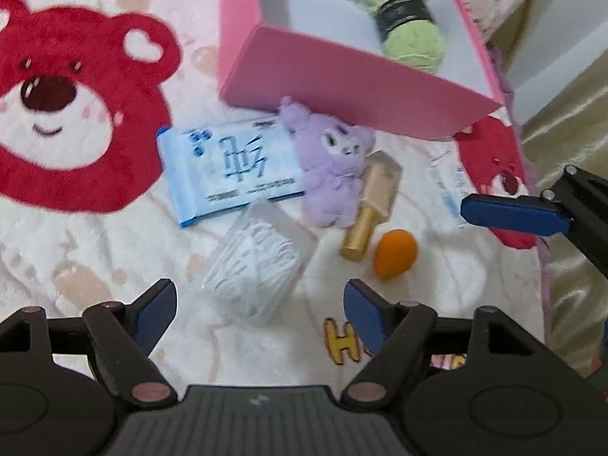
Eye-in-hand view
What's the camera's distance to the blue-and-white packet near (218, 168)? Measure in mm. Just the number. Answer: 292
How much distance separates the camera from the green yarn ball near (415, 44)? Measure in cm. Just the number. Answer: 37.1
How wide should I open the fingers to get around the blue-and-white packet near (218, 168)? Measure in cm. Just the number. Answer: 7.1
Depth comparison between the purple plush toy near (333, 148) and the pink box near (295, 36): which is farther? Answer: purple plush toy
